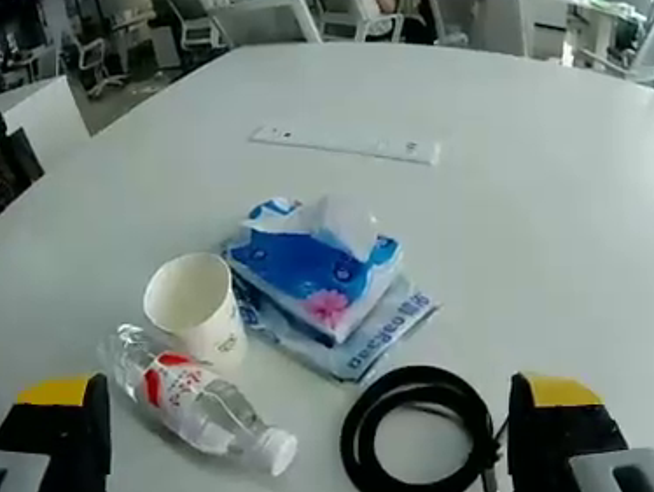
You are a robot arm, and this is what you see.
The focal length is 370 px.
> Quick one: depth of the spot at 285,305 (millimeters)? Leave out the unit.
315
> how far apart the spot at 413,165 and the spot at 219,344
Measure in millimeters. Leave out the unit.
351
> Give me the depth of the spot at 315,41. Measure in millimeters. Leave out the unit.
1039
> closer one? the spot at 140,461 / the spot at 182,174
spot at 140,461
> depth of the spot at 187,293
Measure in millimeters. Leave out the unit.
296
